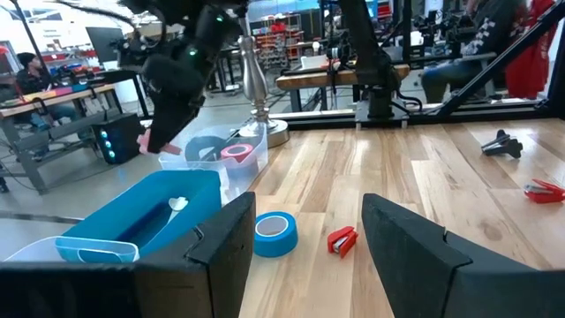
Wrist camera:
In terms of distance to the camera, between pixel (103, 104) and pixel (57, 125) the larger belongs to pixel (103, 104).
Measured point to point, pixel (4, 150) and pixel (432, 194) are three hundred ninety centimetres apart.
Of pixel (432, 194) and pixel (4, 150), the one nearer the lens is pixel (432, 194).
